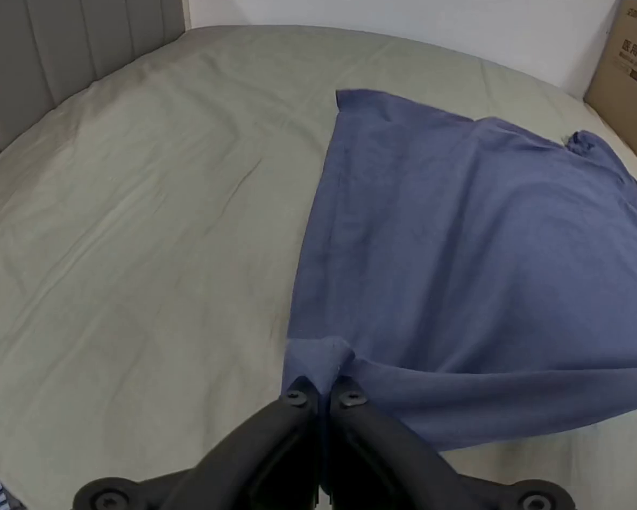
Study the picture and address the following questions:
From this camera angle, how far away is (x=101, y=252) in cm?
22.3

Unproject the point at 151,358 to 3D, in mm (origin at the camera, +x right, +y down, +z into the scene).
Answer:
(-109, 68, 174)

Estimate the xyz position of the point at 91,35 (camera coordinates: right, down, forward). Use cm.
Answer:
(-54.3, -51.2, 46.1)

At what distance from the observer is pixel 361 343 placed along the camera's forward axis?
0.18m

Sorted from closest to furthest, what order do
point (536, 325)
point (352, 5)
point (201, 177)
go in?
point (536, 325)
point (201, 177)
point (352, 5)

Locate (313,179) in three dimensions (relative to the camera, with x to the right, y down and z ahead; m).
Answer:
(-0.005, -0.073, 0.291)

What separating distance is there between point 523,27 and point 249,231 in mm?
1132

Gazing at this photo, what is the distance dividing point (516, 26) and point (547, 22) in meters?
0.13

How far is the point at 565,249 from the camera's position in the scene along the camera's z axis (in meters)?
0.23

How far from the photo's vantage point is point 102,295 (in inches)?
7.78

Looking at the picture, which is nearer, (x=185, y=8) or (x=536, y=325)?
(x=536, y=325)

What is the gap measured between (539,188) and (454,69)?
0.50m

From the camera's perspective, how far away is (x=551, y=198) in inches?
10.90

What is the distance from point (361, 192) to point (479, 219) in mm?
110

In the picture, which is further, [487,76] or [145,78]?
[487,76]

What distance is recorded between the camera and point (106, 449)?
0.433ft

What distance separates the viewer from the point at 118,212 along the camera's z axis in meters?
0.25

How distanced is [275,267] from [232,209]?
0.246 ft

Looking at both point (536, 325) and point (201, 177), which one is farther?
point (201, 177)

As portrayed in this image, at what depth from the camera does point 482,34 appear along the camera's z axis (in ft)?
2.43

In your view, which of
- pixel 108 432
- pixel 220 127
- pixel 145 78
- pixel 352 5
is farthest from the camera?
pixel 352 5

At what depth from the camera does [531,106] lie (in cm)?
52.6

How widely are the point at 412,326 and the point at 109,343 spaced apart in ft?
0.68
